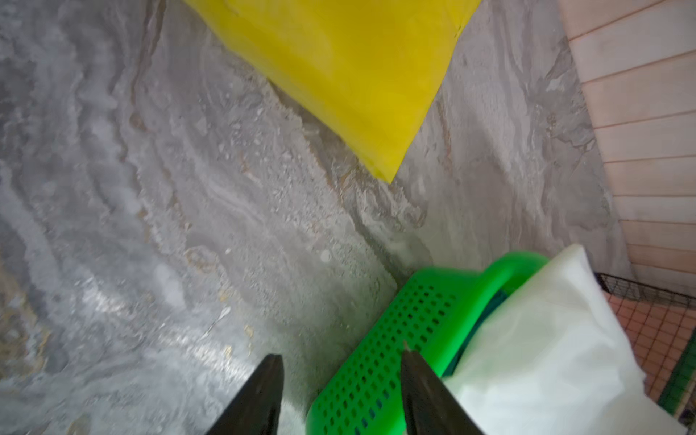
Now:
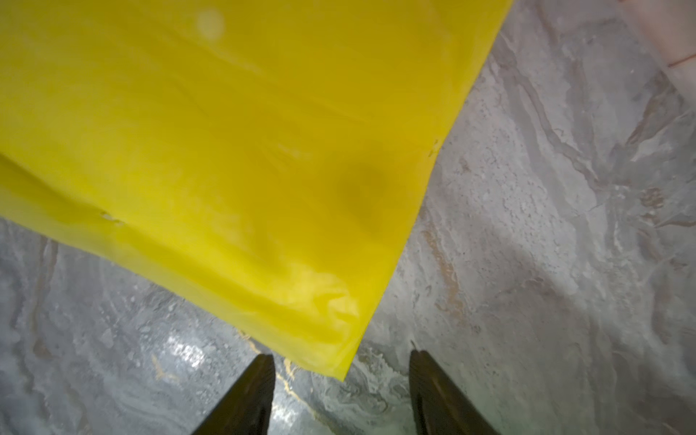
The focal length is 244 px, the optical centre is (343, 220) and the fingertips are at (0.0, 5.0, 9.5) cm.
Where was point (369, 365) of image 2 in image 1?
[394, 195]
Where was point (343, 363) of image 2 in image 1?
[395, 163]
